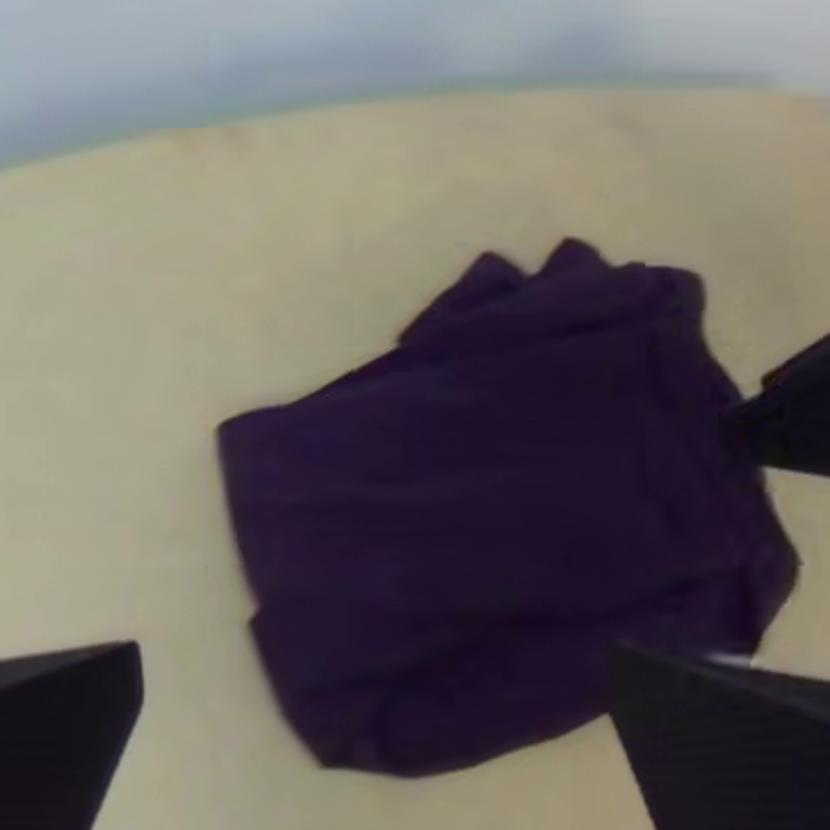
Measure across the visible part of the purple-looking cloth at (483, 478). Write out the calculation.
Real size ≈ 22.8 cm
Endpoints: (426, 312), (570, 727)
Size in pixels = √((570 - 426)² + (727 - 312)²) = 439 px
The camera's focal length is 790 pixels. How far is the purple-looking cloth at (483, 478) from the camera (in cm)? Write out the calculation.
Depth = focal length × real size / size in pixels = 790 × 22.8 / 439 = 41.0 cm
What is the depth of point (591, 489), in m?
0.388
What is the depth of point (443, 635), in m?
0.358
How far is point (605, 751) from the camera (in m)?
0.362
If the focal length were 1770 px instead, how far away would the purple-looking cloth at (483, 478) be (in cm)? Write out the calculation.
Depth = focal length × real size / size in pixels = 1770 × 22.8 / 439 = 91.9 cm
